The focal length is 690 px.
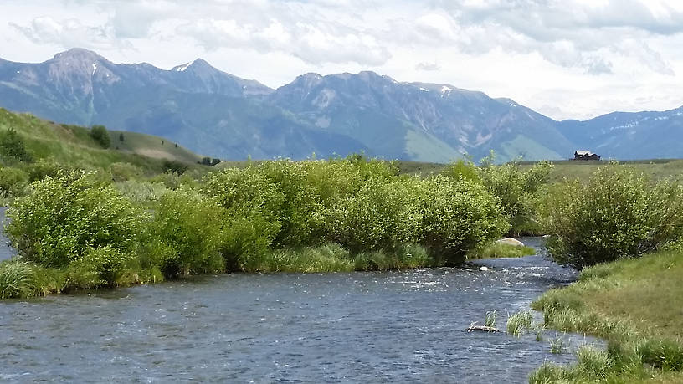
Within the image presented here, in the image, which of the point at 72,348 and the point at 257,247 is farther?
the point at 257,247

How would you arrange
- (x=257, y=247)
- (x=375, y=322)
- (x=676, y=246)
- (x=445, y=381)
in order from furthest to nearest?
(x=257, y=247), (x=676, y=246), (x=375, y=322), (x=445, y=381)

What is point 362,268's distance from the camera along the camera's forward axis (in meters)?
61.1

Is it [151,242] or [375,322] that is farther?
[151,242]

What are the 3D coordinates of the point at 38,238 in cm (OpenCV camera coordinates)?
(-1858, 283, 4222)

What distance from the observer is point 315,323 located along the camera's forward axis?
35500 millimetres

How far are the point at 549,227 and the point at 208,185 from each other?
1149 inches

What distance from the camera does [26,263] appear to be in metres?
40.7

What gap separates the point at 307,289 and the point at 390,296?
6.03 m

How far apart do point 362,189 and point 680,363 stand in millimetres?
42554

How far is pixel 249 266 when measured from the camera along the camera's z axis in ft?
188

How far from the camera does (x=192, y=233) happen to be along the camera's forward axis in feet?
166

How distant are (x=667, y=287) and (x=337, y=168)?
137 feet

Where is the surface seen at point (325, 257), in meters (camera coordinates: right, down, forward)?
(-1.43, 5.73, 60.38)

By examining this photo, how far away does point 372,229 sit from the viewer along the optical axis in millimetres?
60469

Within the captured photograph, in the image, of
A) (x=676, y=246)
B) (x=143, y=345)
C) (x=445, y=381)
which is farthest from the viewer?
(x=676, y=246)

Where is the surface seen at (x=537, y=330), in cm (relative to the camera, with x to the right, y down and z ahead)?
(957, 673, 3353)

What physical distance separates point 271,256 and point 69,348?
102ft

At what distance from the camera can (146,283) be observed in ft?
155

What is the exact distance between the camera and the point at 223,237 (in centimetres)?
5394

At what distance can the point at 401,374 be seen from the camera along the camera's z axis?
2572cm

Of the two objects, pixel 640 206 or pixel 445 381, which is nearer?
pixel 445 381

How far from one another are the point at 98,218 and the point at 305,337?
19.4 metres
